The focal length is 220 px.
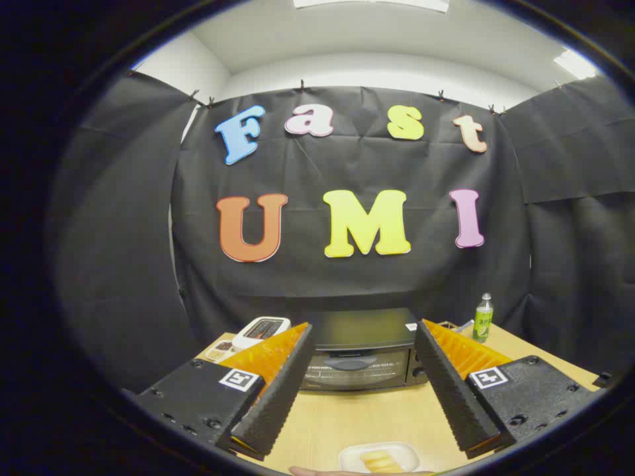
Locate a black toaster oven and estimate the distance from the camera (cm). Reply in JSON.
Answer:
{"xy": [360, 351], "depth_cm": 34.8}

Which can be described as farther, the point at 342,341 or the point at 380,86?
the point at 380,86

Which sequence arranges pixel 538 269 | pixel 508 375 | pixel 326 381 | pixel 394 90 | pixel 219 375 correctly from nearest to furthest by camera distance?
1. pixel 508 375
2. pixel 219 375
3. pixel 326 381
4. pixel 538 269
5. pixel 394 90

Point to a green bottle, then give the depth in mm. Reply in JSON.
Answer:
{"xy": [483, 319], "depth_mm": 478}

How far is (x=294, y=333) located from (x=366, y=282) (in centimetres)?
67.9

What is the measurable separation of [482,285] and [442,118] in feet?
3.288

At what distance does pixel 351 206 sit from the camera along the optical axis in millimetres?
834

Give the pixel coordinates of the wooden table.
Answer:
(366, 414)

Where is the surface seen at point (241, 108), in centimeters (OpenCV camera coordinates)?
(-44.9, -76.8, 88.7)

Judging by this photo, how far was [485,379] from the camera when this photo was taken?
4.5 cm

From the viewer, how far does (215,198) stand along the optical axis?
87.1cm

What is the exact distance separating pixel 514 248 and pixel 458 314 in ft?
1.603

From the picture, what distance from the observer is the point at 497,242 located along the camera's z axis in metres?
0.755

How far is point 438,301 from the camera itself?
0.748 metres

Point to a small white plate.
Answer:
(349, 455)

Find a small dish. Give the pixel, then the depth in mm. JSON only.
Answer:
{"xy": [221, 349], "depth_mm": 582}

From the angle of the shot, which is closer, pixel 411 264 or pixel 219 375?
pixel 219 375

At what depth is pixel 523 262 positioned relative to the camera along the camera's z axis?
71.3 cm

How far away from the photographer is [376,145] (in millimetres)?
842

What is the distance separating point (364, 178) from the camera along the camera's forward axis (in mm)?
840

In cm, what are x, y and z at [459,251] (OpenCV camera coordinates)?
(57.7, 6.1, 75.2)

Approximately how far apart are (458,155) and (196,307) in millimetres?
1443
